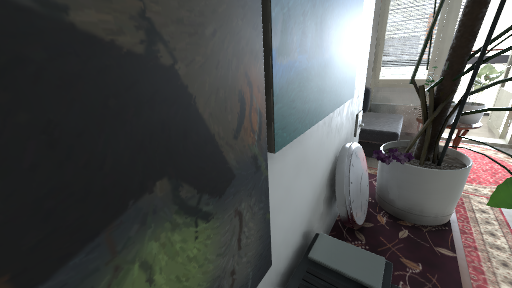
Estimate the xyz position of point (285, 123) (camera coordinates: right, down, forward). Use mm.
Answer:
(44, -31, 321)

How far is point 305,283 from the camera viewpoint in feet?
1.479

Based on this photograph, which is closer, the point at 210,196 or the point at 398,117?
the point at 210,196

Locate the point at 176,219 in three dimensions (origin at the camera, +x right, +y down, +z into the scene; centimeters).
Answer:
(-6.7, 6.4, 18.2)

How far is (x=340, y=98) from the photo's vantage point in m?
0.555

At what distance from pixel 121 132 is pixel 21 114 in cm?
4.4

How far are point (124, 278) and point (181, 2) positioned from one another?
0.659ft

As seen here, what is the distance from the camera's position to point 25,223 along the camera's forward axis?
106mm

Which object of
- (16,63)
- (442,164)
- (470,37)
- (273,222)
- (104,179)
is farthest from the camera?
(442,164)

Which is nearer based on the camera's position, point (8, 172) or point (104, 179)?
point (8, 172)

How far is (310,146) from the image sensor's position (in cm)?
49.0

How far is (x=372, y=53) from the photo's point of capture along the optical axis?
11.530ft

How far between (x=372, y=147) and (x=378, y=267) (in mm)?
2706

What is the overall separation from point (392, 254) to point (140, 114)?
0.818 meters

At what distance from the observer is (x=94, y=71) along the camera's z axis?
0.389ft

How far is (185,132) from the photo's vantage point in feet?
0.575

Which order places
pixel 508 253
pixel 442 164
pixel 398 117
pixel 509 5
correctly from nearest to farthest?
pixel 442 164 → pixel 508 253 → pixel 398 117 → pixel 509 5

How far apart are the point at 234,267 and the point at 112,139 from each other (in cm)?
21.8

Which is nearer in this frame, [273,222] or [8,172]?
[8,172]

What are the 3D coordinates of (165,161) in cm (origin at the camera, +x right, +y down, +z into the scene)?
(-6.9, 1.3, 16.4)

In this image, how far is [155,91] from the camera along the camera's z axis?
14.9 cm

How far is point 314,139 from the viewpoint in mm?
505

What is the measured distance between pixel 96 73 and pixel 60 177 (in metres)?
0.059
